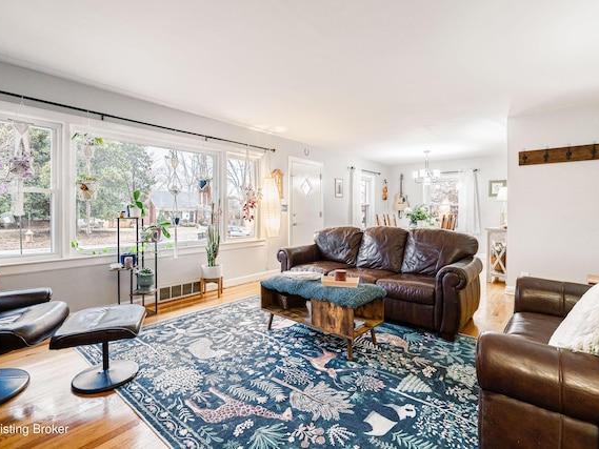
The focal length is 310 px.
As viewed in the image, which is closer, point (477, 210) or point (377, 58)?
point (377, 58)

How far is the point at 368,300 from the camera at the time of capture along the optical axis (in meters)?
2.37

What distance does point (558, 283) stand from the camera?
221 centimetres

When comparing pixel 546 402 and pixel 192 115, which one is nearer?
pixel 546 402

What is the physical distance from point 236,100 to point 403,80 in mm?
1831

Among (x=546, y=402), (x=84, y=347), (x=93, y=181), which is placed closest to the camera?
(x=546, y=402)

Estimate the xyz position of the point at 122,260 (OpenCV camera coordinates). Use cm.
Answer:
(-186, 37, 320)

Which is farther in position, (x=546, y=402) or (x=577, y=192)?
(x=577, y=192)

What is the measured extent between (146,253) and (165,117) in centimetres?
169

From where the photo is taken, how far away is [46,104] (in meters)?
2.86

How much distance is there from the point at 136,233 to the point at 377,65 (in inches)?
119

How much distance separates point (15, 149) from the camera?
2.65 meters

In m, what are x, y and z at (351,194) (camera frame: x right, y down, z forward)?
(1.18, -0.70, 7.20)

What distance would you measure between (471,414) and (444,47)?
254 centimetres

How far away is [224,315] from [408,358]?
6.05 ft

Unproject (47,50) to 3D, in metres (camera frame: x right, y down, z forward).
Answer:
(-2.05, -1.42, 2.46)

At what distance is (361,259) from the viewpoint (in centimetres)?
390

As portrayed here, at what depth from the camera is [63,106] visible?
2953 millimetres

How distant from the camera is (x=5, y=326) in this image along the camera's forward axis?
171cm

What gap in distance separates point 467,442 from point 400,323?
161cm

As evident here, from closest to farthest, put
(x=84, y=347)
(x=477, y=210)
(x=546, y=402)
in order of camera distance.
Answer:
1. (x=546, y=402)
2. (x=84, y=347)
3. (x=477, y=210)

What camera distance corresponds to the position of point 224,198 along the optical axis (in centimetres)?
447

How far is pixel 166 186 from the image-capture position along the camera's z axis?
3903mm
